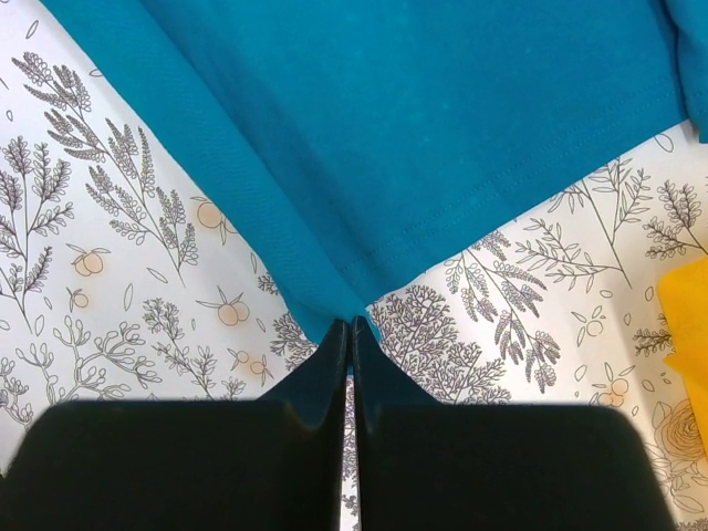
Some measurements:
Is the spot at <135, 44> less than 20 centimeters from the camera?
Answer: Yes
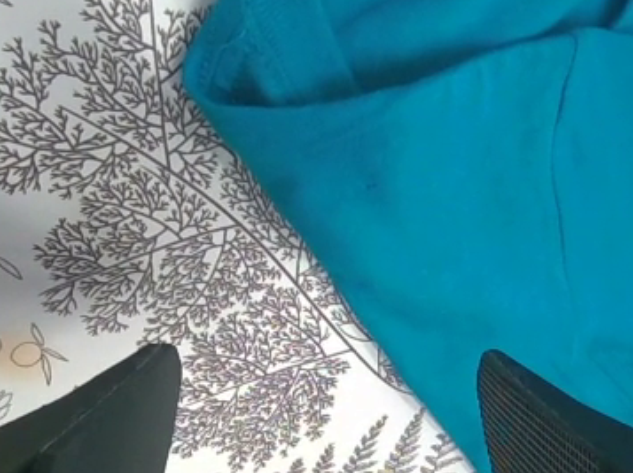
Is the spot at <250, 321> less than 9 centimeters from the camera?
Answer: No
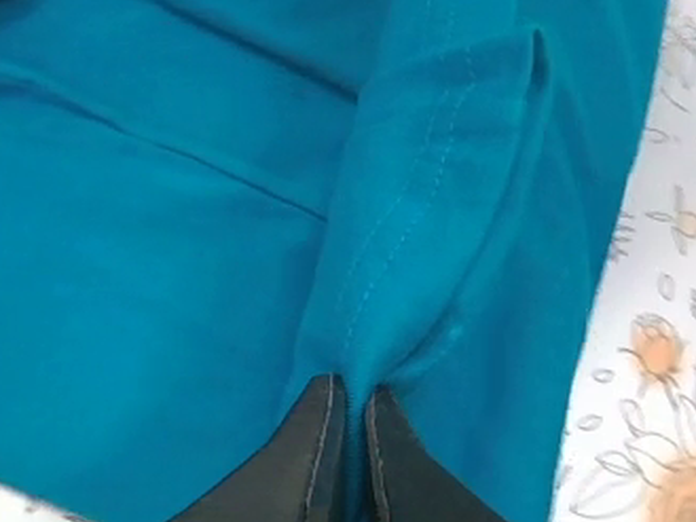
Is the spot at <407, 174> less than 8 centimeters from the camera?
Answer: No
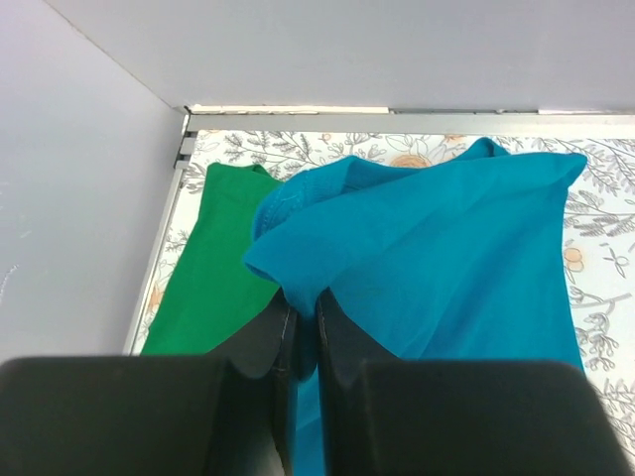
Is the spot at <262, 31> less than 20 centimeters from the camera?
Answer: No
